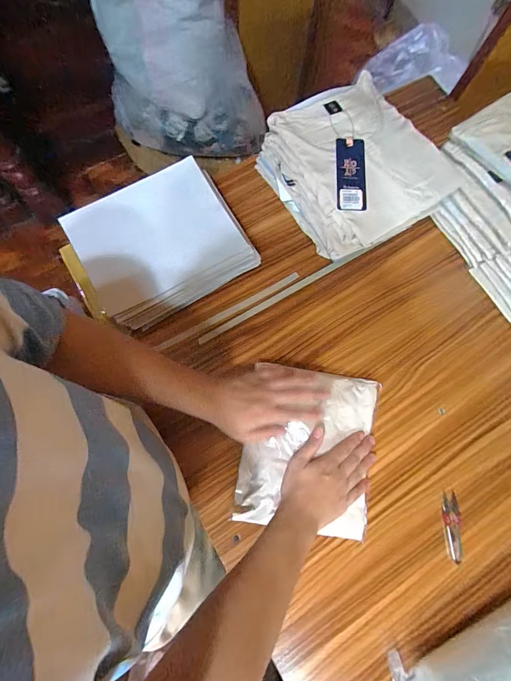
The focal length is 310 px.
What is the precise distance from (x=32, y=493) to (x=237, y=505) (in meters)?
0.355

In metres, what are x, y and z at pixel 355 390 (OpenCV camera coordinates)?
(0.172, 0.086, 0.536)

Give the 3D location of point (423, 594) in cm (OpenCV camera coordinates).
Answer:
(26.0, 39.4, 48.3)

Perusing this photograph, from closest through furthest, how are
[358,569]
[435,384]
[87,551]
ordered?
[87,551] < [358,569] < [435,384]

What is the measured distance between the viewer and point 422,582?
1.598 feet

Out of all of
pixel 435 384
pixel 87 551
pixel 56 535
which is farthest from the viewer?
pixel 435 384

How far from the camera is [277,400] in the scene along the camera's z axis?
0.461 m

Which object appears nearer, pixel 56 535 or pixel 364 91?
pixel 56 535

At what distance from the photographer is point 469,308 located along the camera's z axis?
59.6cm

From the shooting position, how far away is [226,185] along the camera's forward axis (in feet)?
2.067

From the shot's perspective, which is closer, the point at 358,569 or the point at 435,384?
the point at 358,569

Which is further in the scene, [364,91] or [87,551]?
[364,91]

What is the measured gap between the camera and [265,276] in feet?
1.946

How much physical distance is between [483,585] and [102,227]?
0.847 m

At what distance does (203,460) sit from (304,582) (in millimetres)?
241

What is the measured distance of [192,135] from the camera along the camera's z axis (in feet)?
3.781

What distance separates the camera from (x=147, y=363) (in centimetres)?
42.1

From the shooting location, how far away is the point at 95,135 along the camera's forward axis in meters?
1.403

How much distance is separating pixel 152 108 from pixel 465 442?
1.348m

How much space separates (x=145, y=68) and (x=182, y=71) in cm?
12.4

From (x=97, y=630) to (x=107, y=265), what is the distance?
0.459 metres

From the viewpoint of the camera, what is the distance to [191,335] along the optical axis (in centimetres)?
56.0

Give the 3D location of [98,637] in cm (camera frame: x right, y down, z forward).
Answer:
(-10.3, 19.5, 20.4)
